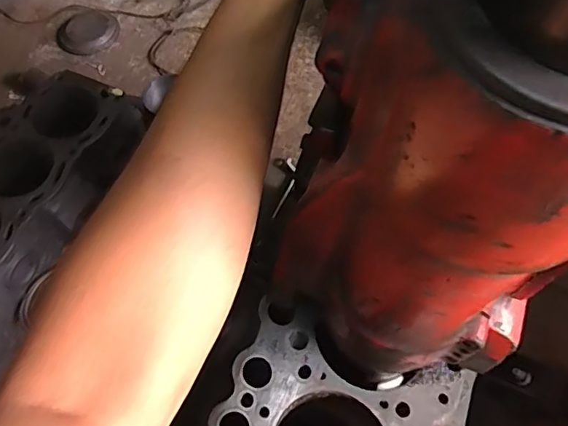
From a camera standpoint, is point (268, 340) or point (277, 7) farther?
point (268, 340)

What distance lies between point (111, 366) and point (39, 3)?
3.708 ft

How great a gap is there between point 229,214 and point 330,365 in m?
0.253

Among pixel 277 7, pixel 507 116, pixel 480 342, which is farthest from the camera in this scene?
pixel 480 342

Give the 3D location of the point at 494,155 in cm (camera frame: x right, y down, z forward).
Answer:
(5.9, -1.7, 15.1)

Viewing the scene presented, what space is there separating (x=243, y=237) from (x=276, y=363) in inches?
8.85

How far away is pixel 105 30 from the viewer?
3.284 ft

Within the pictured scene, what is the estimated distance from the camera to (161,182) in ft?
0.767

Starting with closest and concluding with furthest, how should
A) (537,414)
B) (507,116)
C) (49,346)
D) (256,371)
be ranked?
(507,116)
(49,346)
(256,371)
(537,414)

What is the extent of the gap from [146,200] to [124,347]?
0.069m

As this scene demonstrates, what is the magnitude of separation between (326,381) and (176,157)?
285 millimetres

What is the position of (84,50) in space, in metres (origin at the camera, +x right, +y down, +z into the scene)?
(-0.426, -0.344, 0.993)

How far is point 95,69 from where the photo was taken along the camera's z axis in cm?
100.4

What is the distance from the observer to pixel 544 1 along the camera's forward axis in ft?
0.445

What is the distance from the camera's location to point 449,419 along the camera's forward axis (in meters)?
0.465

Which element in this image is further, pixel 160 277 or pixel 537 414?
pixel 537 414

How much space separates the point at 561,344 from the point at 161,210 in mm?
762

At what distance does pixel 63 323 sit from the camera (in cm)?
22.5

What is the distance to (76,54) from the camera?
0.985 m

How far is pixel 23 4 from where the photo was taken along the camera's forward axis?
105.8 cm

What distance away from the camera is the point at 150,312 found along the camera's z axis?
0.769 feet

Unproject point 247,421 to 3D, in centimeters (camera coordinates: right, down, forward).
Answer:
(-3.3, 17.2, 43.0)

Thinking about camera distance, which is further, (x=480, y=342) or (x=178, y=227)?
(x=480, y=342)
